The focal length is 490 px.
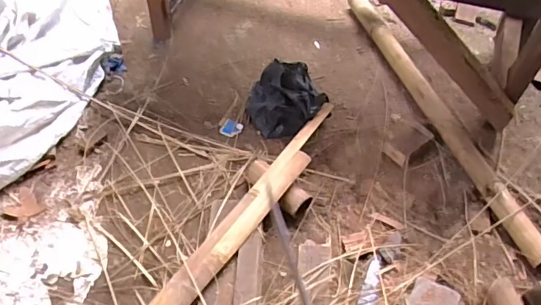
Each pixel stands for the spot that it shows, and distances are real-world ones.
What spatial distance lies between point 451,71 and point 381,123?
19.6 cm

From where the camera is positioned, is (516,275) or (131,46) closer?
(516,275)

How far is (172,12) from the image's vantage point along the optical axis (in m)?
1.225

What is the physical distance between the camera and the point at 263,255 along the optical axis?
0.901 m

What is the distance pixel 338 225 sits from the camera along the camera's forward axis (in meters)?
0.963

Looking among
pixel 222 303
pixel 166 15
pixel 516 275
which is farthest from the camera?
pixel 166 15

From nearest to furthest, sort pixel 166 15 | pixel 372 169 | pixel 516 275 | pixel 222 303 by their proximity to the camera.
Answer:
pixel 222 303 < pixel 516 275 < pixel 372 169 < pixel 166 15

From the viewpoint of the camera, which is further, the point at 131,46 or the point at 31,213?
the point at 131,46

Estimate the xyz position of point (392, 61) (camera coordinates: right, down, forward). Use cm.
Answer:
(29.6, -22.1, 117.8)

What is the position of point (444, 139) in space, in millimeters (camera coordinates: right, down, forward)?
(382, -28, 1065)

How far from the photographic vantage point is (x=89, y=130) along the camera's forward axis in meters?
1.055

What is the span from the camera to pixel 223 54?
1216 mm

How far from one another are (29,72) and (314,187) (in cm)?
70.4

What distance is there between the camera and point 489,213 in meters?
0.948

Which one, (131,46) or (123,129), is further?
(131,46)

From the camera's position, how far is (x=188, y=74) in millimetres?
1171

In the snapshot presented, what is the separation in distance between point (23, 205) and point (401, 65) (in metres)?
0.880

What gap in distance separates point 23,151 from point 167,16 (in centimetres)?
47.8

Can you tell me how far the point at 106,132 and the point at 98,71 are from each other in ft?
0.623

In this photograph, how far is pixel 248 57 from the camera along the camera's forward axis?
120.6 cm

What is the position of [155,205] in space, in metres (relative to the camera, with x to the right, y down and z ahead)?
(-0.226, 0.103, 0.952)

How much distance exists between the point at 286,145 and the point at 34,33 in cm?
69.3

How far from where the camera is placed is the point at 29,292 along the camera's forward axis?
849 millimetres
